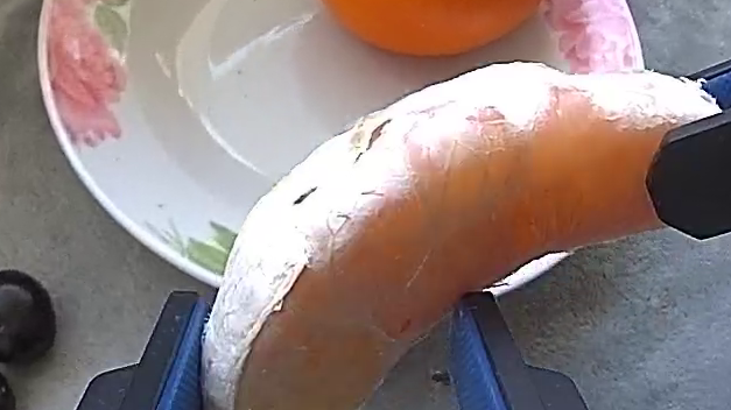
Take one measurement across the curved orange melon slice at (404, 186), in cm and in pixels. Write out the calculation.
Actual size ~ 3.3 cm
Edges: (360, 120), (475, 292)
Size in the image = sqrt((475 - 360)**2 + (292 - 120)**2) = 207 px
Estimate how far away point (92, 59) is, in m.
0.20
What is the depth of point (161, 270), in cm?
19.2
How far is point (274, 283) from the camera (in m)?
0.10
